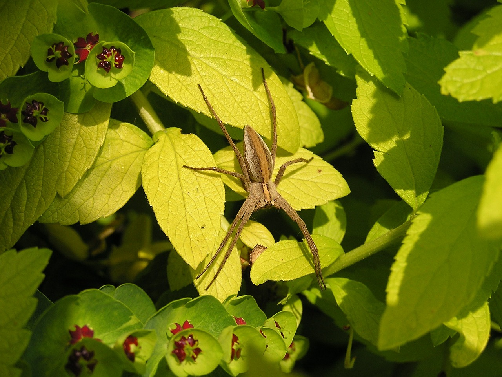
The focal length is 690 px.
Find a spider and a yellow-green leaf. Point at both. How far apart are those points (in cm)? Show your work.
Spider: pixel (258, 184), depth ~ 15.0 cm
Yellow-green leaf: pixel (217, 72), depth ~ 13.5 cm
Gap in the image plane ~ 2.3 cm
Depth gap = 15.0 - 13.5 = 1.5 cm
Distance = sqrt(gap in the image plane**2 + depth gap**2) = sqrt(2.3**2 + 1.5**2) = 2.7 cm
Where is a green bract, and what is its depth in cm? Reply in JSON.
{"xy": [113, 62], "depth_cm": 12.5}
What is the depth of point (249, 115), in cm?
13.7
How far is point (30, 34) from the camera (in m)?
0.126
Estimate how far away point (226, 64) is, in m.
0.136
